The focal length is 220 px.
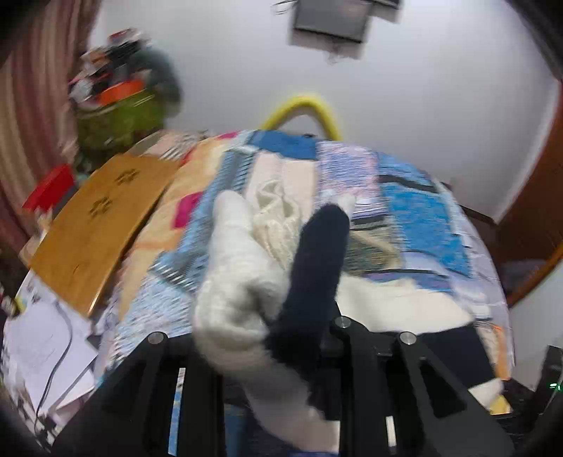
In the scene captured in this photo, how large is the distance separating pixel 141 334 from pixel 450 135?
182.6cm

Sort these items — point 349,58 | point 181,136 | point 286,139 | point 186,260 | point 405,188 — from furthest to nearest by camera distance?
point 349,58, point 181,136, point 286,139, point 405,188, point 186,260

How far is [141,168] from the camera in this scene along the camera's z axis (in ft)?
1.804

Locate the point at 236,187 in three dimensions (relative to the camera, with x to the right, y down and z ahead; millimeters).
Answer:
(-104, -90, 483)

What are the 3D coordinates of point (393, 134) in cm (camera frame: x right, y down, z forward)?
(74.4, -61.9, 121.5)

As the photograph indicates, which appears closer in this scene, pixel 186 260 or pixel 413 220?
pixel 186 260

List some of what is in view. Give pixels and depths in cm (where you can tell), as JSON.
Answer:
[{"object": "quilt", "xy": [415, 225], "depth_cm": 44.7}, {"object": "sweater", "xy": [243, 281]}, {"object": "wooden board", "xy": [95, 225]}]

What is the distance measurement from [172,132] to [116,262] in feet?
2.184

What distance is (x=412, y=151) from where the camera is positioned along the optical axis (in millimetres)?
1271

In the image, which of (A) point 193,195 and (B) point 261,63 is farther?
(B) point 261,63

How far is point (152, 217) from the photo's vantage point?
0.434 meters

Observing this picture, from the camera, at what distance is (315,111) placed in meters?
1.207

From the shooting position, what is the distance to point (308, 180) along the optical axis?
52.4 centimetres

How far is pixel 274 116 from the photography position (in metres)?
1.236

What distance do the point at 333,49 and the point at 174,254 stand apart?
1290 millimetres

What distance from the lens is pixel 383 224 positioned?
424 millimetres

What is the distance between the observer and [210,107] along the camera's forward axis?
1239 millimetres

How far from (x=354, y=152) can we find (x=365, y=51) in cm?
87.8
